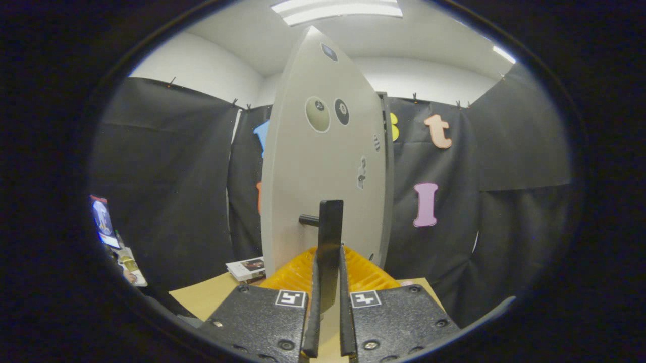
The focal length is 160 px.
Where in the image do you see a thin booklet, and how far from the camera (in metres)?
(247, 268), 0.641 metres

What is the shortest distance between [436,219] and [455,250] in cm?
32.4

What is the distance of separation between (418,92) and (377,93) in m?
0.88

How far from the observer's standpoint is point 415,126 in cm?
85.5

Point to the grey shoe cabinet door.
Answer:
(323, 166)

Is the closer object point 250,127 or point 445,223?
point 445,223

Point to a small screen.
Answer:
(102, 219)

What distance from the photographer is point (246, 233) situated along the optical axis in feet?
3.26

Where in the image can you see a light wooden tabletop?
(202,298)

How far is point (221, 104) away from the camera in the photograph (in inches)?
34.41

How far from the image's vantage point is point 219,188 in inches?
37.09

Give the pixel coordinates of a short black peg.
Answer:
(308,220)

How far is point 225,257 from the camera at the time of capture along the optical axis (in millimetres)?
900

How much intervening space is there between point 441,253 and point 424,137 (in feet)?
2.85

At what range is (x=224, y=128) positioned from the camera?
3.106 feet

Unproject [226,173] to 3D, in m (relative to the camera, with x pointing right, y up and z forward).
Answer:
(-0.722, 0.080, 1.002)

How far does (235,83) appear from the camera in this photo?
112.5cm

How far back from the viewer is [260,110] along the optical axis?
1.07 metres

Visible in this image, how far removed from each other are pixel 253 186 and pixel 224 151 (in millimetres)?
380

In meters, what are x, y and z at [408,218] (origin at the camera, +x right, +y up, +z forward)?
(0.479, -0.236, 0.860)
